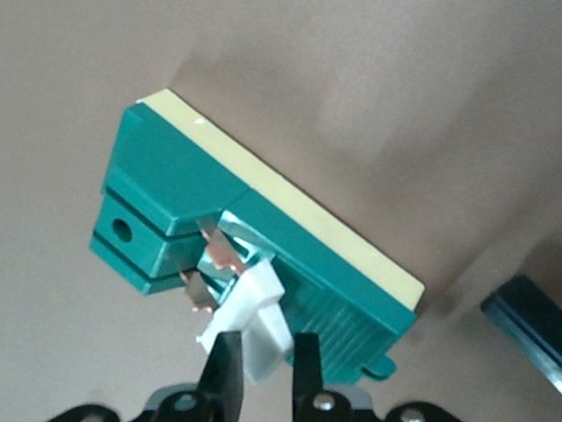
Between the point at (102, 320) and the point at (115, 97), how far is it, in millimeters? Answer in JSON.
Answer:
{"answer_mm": 128}
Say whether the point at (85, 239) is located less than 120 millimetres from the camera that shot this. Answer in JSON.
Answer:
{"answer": false}
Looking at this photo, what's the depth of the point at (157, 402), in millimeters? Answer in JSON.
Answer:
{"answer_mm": 130}
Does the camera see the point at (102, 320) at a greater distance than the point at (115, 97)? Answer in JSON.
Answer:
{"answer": true}
